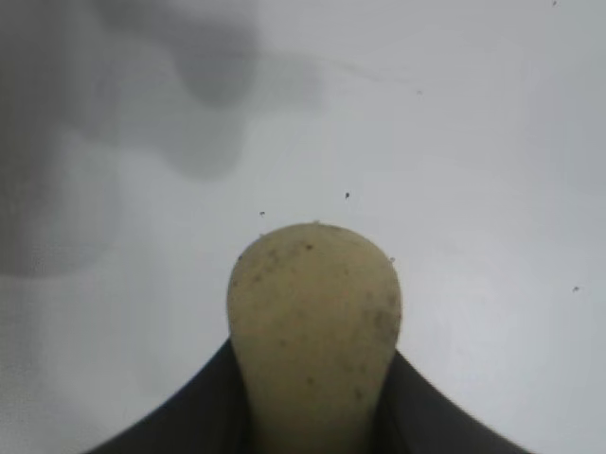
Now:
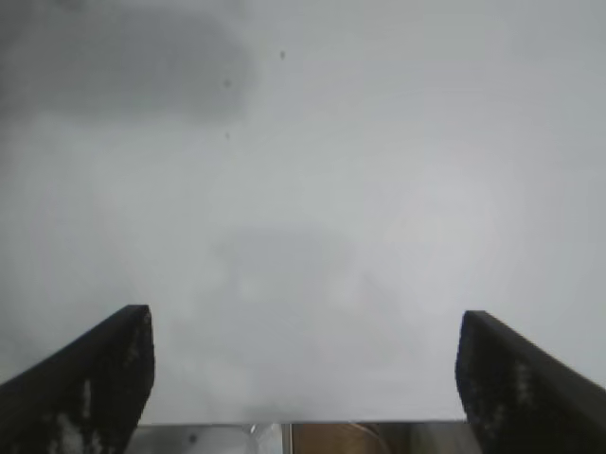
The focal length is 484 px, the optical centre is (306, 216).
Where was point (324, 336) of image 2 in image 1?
out of view
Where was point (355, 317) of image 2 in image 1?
out of view
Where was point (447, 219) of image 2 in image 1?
out of view
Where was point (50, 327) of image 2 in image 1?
out of view
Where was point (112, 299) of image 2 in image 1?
out of view
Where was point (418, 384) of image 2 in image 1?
out of view
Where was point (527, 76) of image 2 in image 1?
out of view
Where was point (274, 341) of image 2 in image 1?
out of view
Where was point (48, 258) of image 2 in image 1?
out of view
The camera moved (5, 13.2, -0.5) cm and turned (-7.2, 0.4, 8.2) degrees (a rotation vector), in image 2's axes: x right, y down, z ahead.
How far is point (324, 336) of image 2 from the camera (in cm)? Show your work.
Same point in image 1: out of view, so can't triangulate
Depth ≈ 33.3 cm
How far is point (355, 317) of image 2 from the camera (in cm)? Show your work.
Same point in image 1: out of view, so can't triangulate
Depth ≈ 33.0 cm
